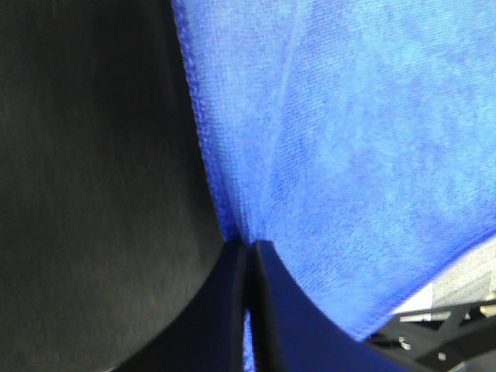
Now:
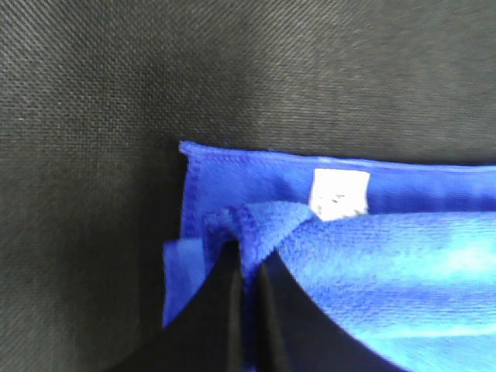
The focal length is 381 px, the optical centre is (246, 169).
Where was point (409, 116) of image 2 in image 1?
out of view
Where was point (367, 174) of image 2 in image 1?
out of view
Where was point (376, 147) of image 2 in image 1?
out of view
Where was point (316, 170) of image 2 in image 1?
out of view
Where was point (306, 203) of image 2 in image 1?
out of view
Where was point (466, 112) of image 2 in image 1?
out of view
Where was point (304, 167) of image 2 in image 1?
out of view
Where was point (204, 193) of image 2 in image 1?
out of view
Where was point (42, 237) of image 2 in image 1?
out of view
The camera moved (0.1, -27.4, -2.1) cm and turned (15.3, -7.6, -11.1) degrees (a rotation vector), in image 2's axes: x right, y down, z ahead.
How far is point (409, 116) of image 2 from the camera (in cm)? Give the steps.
Same point in image 1: out of view, so can't triangulate
Depth ≈ 18.4 cm
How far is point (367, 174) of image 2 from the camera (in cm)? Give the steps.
Same point in image 1: out of view, so can't triangulate
Depth ≈ 17.6 cm
